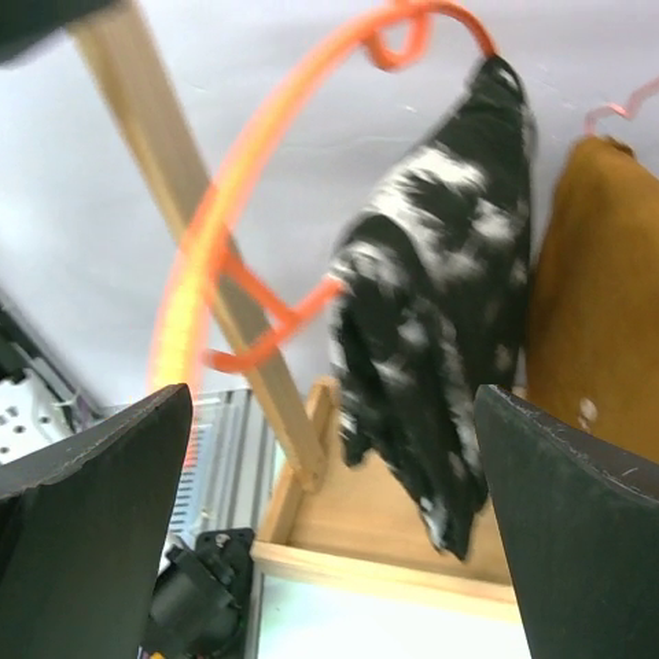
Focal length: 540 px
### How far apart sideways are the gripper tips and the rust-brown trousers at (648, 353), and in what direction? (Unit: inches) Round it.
About 7 inches to the right, I think.

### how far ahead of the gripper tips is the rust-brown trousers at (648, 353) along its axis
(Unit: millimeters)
Around 108 millimeters forward.

